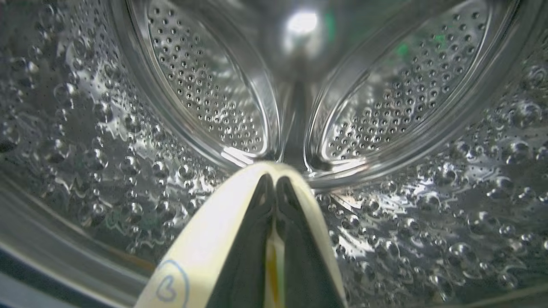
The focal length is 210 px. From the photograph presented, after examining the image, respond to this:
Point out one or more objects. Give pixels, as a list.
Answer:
- cream-yellow garment (206, 248)

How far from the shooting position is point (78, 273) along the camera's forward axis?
5.52 inches

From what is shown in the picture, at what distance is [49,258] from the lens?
0.13 m
